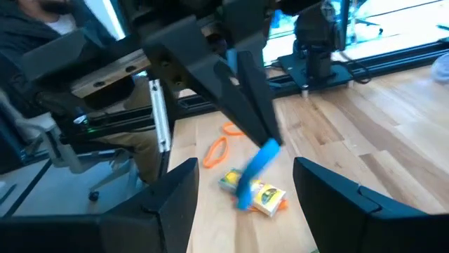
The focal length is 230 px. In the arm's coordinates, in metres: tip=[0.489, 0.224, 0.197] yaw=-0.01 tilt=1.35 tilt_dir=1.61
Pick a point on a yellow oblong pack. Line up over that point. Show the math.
Yellow oblong pack: pixel (258, 195)
Spot straight below the gripper: below the picture
Error right in the picture ≈ -0.015 m
Error up in the picture ≈ 0.127 m
Picture right, in the arm's axes = (cos(yaw), sin(yaw)) = (cos(-0.01), sin(-0.01)) = (1.000, -0.010)
Picture up, in the arm's axes = (-sin(yaw), cos(yaw)) = (0.010, 1.000)
Move = error right * picture right + error up * picture up = -0.015 * (1.000, -0.010) + 0.127 * (0.010, 1.000) = (-0.014, 0.127) m
New position = tip + move = (0.489, 0.224) + (-0.014, 0.127) = (0.475, 0.351) m
Distance to move = sqrt((-0.014)^2 + 0.127^2) = 0.128 m
Already lined up (within 0.02 m)? 0.128 >= 0.02, so no
